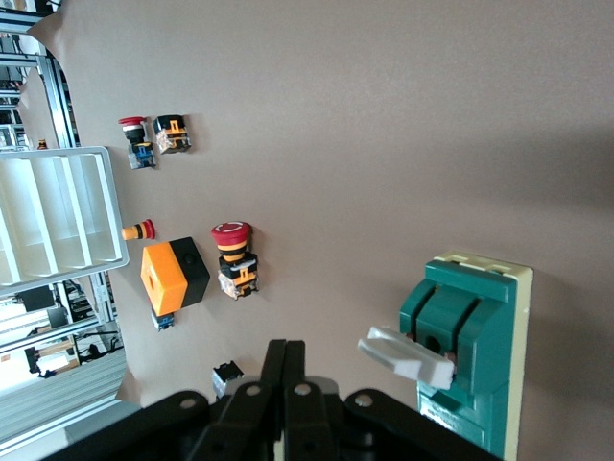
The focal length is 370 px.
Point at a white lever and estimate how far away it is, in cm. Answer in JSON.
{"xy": [410, 360], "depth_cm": 14.8}
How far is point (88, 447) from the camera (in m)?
0.091
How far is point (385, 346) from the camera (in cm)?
15.9
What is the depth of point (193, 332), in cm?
61.4
